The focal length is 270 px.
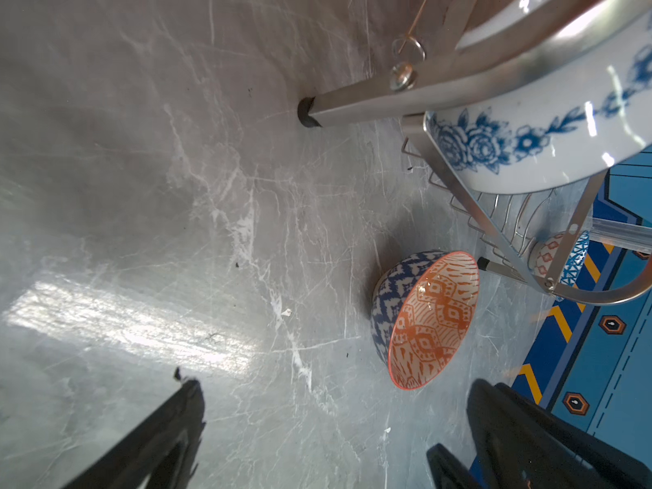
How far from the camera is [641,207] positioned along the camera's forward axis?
599mm

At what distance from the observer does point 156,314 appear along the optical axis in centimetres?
15.6

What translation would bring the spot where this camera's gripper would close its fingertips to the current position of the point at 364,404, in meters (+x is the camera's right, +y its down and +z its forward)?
(0.039, 0.114, 0.206)

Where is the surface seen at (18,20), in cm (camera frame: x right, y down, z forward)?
(-11.0, -7.5, 10.1)

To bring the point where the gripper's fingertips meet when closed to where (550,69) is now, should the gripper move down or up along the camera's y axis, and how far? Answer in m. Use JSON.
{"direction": "up", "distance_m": 0.094}

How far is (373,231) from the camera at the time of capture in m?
0.232

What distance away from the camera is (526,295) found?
51.9cm

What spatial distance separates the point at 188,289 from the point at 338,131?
133 millimetres

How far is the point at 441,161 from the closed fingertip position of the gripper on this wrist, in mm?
103

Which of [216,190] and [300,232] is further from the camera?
[300,232]

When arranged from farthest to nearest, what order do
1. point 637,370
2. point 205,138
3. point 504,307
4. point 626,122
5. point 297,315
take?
point 637,370
point 504,307
point 297,315
point 205,138
point 626,122

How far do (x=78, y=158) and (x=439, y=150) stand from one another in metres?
0.155

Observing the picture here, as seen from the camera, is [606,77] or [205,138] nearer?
[606,77]

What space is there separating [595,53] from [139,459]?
0.168 m

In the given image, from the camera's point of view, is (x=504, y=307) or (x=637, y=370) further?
(x=637, y=370)

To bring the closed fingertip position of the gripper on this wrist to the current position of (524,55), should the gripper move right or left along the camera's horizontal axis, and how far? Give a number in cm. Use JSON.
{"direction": "right", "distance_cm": 5.3}

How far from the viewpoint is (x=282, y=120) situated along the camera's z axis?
16.3cm

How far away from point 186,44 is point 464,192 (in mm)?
152

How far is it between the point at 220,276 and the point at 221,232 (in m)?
0.025

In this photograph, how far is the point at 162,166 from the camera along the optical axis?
0.451ft

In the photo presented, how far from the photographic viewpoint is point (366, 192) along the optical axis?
0.215 m

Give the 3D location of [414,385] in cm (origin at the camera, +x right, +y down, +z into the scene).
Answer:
(7.6, 11.2, 23.3)

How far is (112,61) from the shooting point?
0.117 metres

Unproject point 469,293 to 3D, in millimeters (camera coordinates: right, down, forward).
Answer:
(135, 43, 253)

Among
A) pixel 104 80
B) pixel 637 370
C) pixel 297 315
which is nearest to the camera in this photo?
pixel 104 80

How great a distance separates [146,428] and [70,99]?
4.77 inches

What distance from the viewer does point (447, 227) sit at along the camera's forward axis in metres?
0.294
